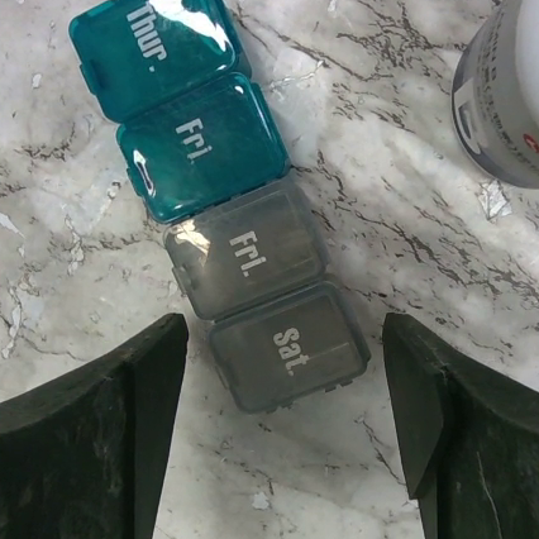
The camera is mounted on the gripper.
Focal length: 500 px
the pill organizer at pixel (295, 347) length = 3.9cm.
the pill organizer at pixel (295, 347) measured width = 2.7cm.
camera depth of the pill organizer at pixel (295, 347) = 13.3cm.
